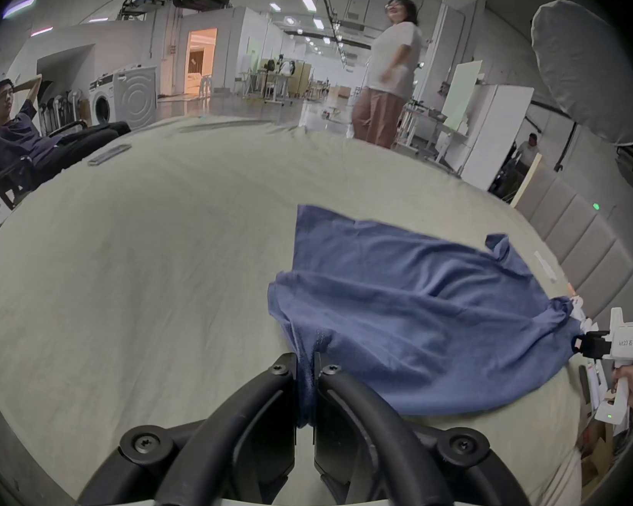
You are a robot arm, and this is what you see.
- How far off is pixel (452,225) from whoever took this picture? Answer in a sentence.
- Pixel (452,225) sits 47.0 centimetres from the camera.
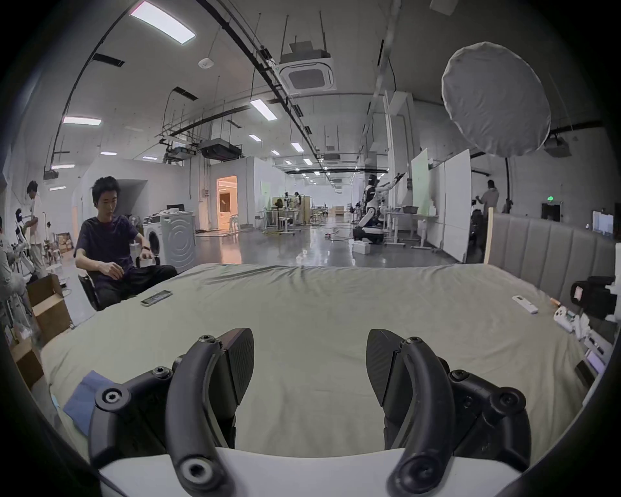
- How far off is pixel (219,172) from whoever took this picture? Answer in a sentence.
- Pixel (219,172) sits 663.1 centimetres from the camera.
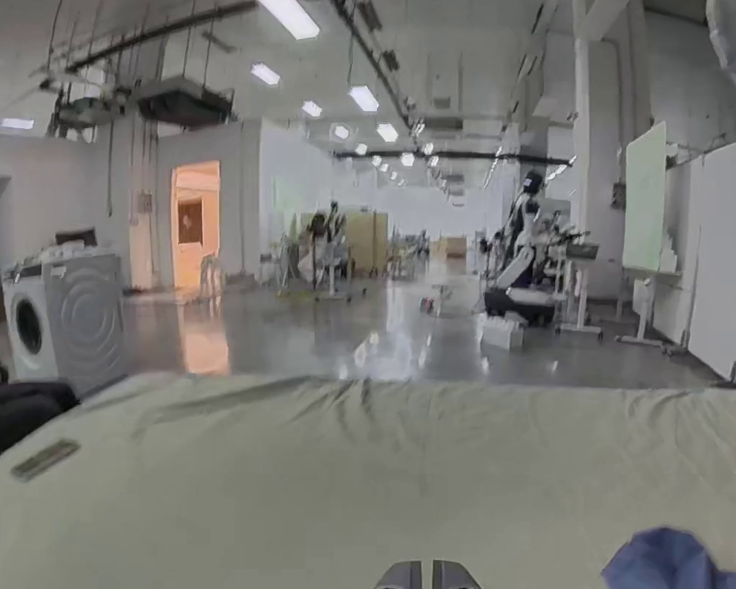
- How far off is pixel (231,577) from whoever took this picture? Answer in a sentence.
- Pixel (231,577) sits 38.1 centimetres from the camera.
